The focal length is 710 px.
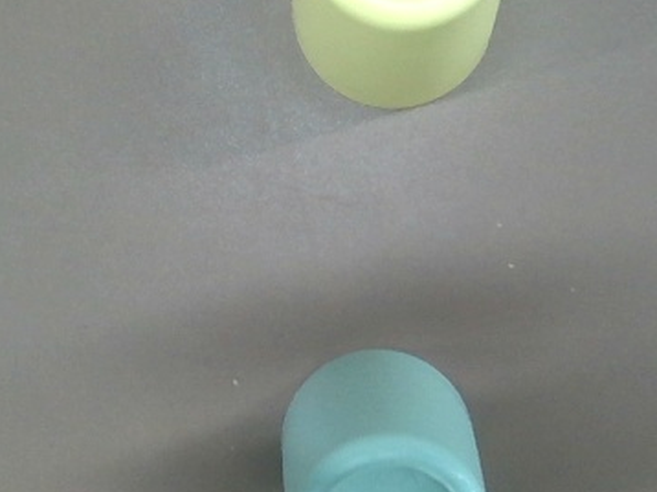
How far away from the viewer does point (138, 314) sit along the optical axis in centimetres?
27.7

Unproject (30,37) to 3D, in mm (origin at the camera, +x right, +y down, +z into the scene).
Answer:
(-114, -79, 274)

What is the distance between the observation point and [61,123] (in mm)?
275

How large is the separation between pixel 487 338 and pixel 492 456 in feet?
0.152

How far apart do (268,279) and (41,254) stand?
9.0cm

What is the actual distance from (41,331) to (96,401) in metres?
0.035

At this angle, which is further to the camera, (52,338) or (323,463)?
(52,338)

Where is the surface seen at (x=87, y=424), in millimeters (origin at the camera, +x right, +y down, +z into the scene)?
(-95, 71, 280)

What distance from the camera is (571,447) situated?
270mm

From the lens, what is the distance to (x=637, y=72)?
26.2 cm

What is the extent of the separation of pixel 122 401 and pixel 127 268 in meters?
0.052

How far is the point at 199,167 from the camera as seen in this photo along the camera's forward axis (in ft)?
0.895

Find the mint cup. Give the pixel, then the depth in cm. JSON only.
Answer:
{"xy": [382, 489], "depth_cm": 18.9}

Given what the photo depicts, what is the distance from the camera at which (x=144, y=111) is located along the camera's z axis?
273 millimetres

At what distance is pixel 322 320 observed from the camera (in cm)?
27.3

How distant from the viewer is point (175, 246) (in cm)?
27.5

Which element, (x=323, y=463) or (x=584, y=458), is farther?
(x=584, y=458)
